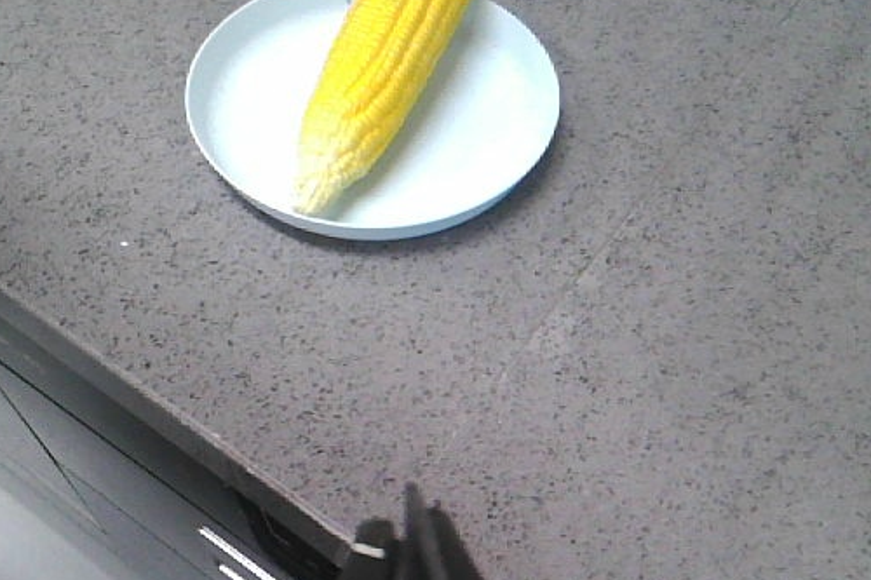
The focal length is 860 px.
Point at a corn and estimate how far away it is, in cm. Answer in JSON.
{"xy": [411, 0], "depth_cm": 41.0}
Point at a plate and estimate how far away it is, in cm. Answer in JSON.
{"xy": [481, 122], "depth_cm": 44.1}
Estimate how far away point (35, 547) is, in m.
1.192
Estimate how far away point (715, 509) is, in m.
0.331
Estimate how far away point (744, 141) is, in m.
0.442
